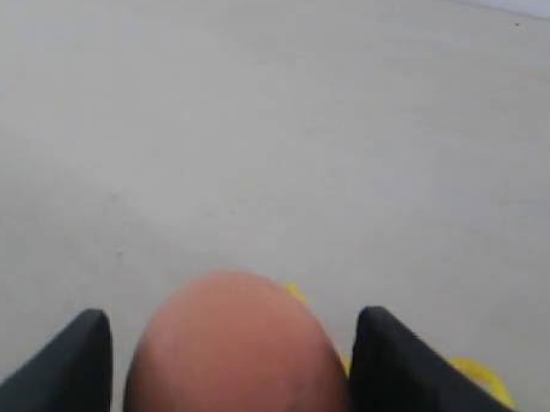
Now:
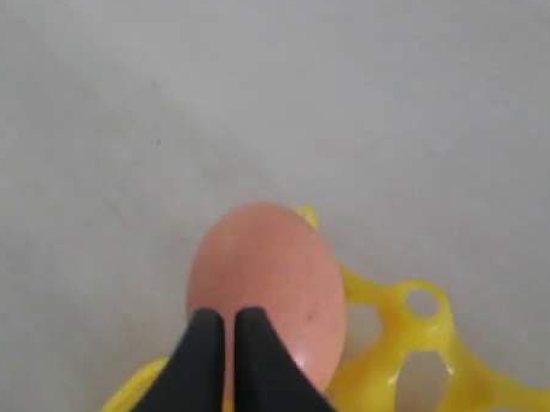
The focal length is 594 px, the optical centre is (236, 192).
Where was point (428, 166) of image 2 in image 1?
[440, 238]
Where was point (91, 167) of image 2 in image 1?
[42, 294]
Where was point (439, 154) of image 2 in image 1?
[450, 223]
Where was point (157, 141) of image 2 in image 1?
[120, 256]
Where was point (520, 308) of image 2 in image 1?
out of view
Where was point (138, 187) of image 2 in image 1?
hidden
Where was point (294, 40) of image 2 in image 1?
[267, 135]
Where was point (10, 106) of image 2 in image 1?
out of view
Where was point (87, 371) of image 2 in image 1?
out of view
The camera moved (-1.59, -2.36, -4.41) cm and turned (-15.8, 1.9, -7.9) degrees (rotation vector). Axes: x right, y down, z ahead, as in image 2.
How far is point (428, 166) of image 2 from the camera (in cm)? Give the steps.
In image 1: (440, 238)
Lens distortion: small
Corrected for the turn = (440, 238) rotated by (15.8, -1.9, 7.9) degrees = (423, 100)
Shift in y = 100 − 166 = -66 px
Pixels from centre = 100 − 192 = -92 px
Depth = (focal length × move down − pixels from centre × move ahead) / shift = (594 × (-2.36) − (-92) × (-4.41)) / (-66) = (-1401.84 − 405.72) / (-66) = -1807.56 / (-66) = 27.4 cm
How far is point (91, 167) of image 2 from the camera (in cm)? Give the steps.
In image 1: (42, 294)
Lens distortion: small
Corrected for the turn = (42, 294) rotated by (15.8, -1.9, 7.9) degrees = (20, 100)
Shift in x = 20 − 91 = -71 px
Pixels from centre = 20 − 236 = -216 px
Depth = (focal length × move right − pixels from centre × move ahead) / shift = (594 × (-1.59) − (-216) × (-4.41)) / (-71) = (-944.46 − 952.56) / (-71) = -1897.02 / (-71) = 26.7 cm
